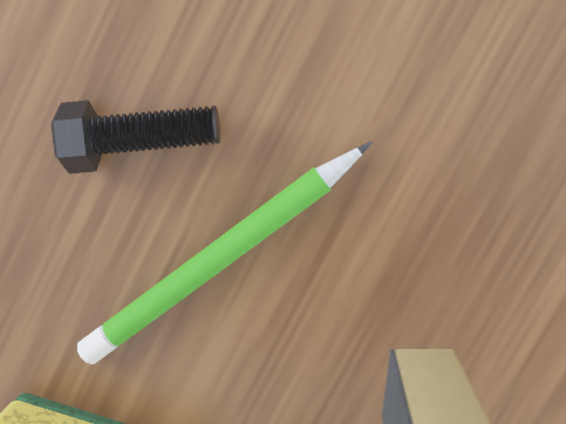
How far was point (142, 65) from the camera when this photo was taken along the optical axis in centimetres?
23.2

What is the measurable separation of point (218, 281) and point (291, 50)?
7.5 cm

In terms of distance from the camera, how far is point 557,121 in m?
0.230

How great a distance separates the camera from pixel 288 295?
0.239 metres

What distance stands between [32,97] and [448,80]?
12.8 centimetres

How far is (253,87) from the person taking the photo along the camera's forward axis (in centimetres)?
23.2

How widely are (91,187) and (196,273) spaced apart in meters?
0.044

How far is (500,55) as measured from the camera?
0.750 ft

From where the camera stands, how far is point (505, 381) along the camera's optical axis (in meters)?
0.241

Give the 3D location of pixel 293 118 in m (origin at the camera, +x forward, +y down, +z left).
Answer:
(0.232, -0.029, -0.003)

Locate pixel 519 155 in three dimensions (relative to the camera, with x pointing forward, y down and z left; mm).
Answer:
(232, -17, -71)

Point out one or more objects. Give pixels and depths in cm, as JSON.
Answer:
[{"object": "bolt", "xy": [125, 132], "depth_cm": 22.1}, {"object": "pen", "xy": [216, 257], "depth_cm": 23.0}]

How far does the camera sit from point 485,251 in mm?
236

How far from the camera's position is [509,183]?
23.3 cm
